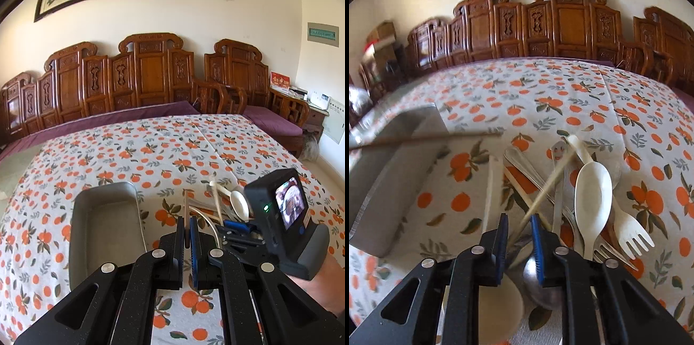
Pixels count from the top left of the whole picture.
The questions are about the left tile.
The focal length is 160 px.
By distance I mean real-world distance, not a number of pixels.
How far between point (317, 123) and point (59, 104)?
2445mm

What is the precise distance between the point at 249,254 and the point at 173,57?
141.2 centimetres

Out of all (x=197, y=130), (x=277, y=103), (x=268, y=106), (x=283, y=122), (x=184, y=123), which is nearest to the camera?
(x=197, y=130)

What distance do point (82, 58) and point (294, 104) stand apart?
5.970 feet

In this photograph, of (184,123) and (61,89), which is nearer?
(184,123)

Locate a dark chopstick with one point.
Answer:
(185, 209)

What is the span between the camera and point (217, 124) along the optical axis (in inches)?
25.50

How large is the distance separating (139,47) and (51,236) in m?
1.37

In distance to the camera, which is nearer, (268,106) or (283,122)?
(283,122)

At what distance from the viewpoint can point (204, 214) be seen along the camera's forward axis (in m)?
0.30

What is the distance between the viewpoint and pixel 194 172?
1.327 feet

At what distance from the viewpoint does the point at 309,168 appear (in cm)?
123.6

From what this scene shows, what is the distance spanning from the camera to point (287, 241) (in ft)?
0.38

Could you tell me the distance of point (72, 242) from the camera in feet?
0.67

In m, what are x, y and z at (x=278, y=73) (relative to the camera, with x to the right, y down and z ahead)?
(1.149, -1.147, 1.288)

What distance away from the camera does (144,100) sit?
122.7 cm

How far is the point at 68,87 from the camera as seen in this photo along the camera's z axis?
1030mm

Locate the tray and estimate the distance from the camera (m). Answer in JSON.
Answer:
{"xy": [81, 212], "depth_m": 0.278}

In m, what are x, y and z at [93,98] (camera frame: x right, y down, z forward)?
(-0.658, -0.604, 1.124)
